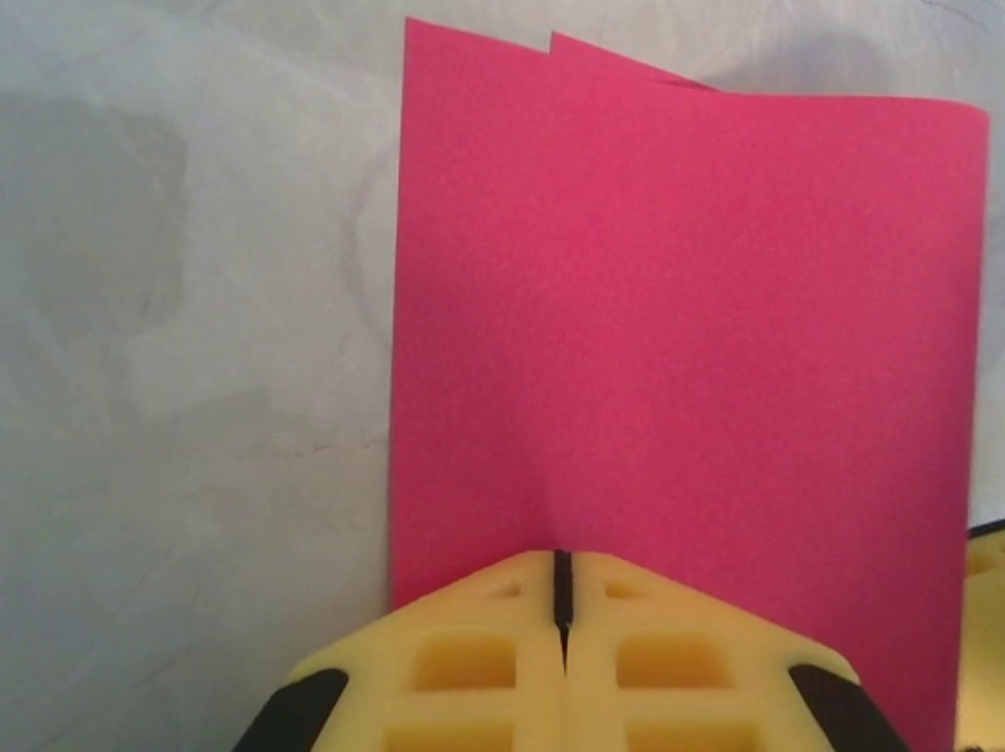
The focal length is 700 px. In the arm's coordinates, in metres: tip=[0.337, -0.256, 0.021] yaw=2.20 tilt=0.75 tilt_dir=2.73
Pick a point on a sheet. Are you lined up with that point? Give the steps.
Sheet: at (685, 326)
Going straight down, the gripper lands at: (549, 582)
Gap right in the picture ≈ 0.021 m
Gap up in the picture ≈ 0.034 m
Picture right, in the arm's axes = (cos(yaw), sin(yaw)) = (cos(2.20), sin(2.20)) = (-0.589, 0.808)
Picture up, in the arm's axes = (-sin(yaw), cos(yaw)) = (-0.808, -0.589)
Move = gap right · picture right + gap up · picture up = 0.021 · (-0.589, 0.808) + 0.034 · (-0.808, -0.589) = (-0.040, -0.003) m
New position = tip + move = (0.337, -0.256) + (-0.040, -0.003) = (0.297, -0.259) m
Distance to move = √((-0.040)² + (-0.003)²) = 0.040 m
Lined up (within 0.02 m)? 0.040 ≥ 0.02, so no
